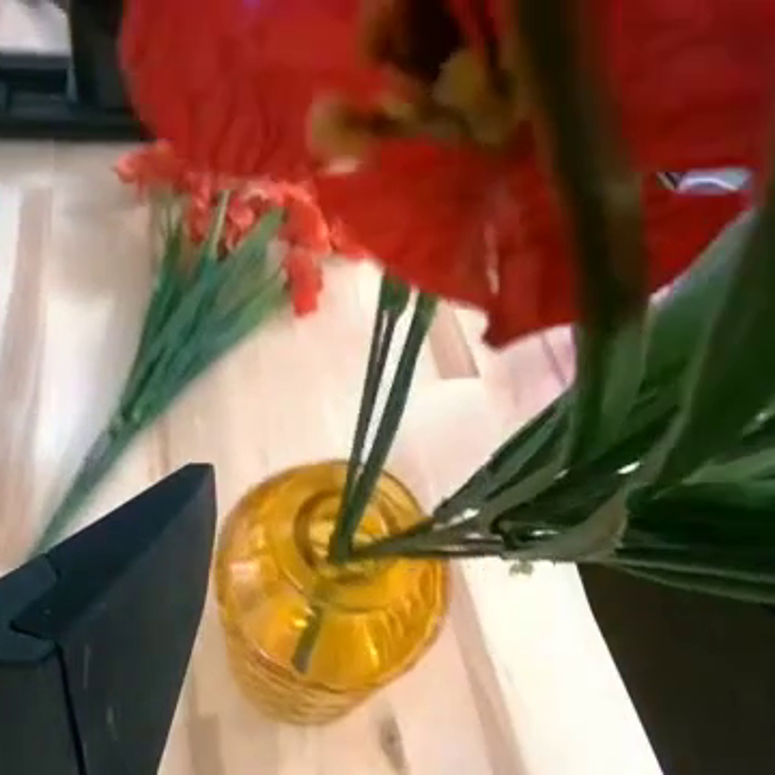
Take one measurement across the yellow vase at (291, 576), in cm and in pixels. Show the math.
Physical span ≈ 6.5 cm
Endpoints: (230, 515), (393, 678)
Span in the image = √((393 − 230)² + (678 − 515)²) = 231 px
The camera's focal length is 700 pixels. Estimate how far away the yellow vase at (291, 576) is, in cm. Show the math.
Depth = focal length × physical span ÷ span in the image = 700 × 6.5 ÷ 231 = 19.7 cm
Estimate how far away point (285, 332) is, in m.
0.368
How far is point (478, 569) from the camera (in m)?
0.302
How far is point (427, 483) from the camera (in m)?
0.325
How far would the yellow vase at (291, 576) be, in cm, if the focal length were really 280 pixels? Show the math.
Depth = focal length × physical span ÷ span in the image = 280 × 6.5 ÷ 231 = 7.9 cm
